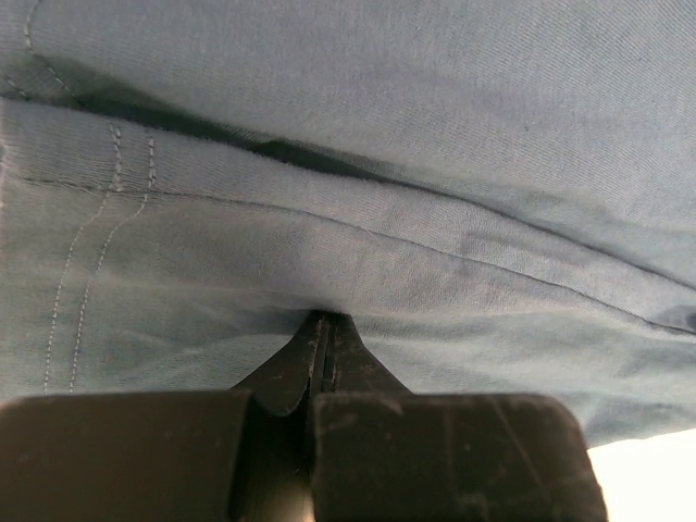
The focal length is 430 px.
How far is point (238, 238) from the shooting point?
0.106 meters

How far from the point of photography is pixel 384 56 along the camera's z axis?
0.088 m

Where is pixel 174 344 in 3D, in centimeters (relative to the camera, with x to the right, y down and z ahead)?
(-5.5, 2.4, 13.3)

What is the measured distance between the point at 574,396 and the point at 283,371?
19.5 cm

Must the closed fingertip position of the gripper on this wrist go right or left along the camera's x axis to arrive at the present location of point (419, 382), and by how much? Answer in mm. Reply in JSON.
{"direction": "right", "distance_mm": 35}

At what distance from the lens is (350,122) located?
0.317ft

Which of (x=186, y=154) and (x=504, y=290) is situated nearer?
(x=186, y=154)

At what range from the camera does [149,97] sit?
8.6 centimetres

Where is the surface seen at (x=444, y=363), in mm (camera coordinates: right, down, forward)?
(39, 40, 177)

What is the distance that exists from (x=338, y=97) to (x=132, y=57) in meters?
0.040

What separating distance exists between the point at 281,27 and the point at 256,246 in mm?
50

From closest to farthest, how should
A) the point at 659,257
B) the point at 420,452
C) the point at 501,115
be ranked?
the point at 420,452 < the point at 501,115 < the point at 659,257

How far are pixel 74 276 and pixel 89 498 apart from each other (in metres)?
0.093

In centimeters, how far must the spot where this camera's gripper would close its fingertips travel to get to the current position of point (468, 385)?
8.3

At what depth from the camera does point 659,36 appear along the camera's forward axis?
104 mm

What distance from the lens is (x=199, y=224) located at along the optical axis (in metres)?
0.101

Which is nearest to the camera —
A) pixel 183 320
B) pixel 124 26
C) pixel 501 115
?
pixel 124 26

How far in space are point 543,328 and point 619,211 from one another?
6.1cm

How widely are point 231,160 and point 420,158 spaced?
4.6 cm

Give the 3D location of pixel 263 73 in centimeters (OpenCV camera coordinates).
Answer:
(-1.7, -3.9, 8.5)

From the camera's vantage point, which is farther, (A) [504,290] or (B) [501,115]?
(A) [504,290]

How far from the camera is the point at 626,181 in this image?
12.9 cm

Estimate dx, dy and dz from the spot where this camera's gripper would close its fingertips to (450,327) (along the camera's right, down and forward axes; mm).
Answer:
(43, 6, 7)

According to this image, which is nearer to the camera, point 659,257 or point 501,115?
point 501,115

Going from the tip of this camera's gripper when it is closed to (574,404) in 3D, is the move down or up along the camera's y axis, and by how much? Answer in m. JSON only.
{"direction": "down", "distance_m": 0.058}

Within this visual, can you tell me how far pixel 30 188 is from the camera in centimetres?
8.5

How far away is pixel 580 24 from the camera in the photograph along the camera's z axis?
0.095 meters
